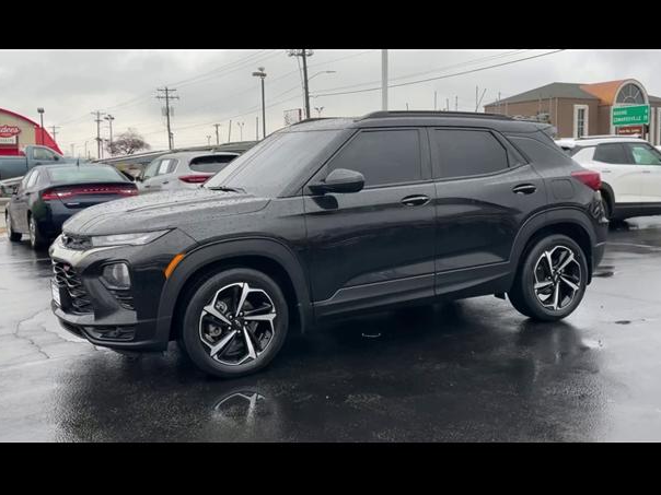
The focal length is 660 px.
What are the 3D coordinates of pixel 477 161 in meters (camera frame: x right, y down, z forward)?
(1.29, -0.76, 5.76)

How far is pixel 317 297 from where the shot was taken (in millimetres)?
4887

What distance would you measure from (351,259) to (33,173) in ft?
30.5

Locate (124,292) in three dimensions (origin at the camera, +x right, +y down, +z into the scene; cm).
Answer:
(-137, 30, 435)

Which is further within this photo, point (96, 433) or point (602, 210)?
point (602, 210)

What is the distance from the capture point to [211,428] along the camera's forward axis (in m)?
3.82

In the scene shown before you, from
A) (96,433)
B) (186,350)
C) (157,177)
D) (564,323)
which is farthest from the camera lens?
(157,177)

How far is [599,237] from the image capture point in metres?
6.29

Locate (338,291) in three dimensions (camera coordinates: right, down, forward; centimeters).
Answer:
(6, 33, 495)

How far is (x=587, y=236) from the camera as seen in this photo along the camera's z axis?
6227 mm

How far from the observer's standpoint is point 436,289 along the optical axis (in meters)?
5.37

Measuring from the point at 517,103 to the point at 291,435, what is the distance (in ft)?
254

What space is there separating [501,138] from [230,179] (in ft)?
8.13

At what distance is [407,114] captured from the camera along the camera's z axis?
18.4 feet

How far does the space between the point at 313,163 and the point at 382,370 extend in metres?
1.65

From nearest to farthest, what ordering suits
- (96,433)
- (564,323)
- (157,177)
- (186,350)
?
(96,433) < (186,350) < (564,323) < (157,177)

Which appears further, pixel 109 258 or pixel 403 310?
pixel 403 310

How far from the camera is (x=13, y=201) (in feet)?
41.9

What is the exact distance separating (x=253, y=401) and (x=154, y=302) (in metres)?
0.93

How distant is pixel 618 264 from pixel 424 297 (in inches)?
205

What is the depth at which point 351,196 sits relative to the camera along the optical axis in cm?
503

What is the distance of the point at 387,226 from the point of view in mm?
5112

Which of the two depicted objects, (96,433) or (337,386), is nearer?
(96,433)
